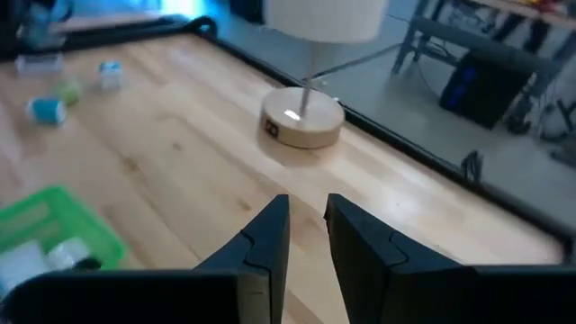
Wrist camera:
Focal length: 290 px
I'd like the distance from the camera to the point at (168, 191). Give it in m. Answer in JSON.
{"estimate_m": 0.359}

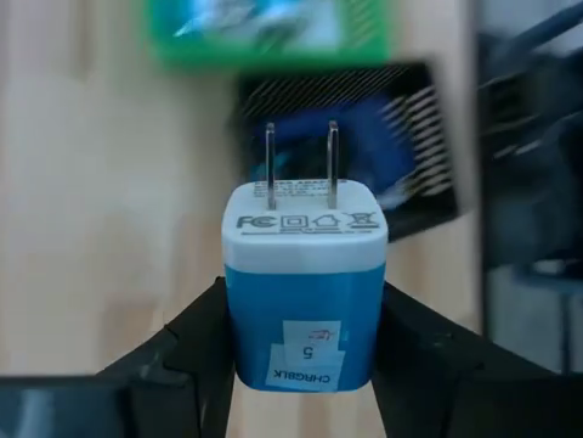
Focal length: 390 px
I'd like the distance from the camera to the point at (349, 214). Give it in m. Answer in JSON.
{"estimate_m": 0.078}

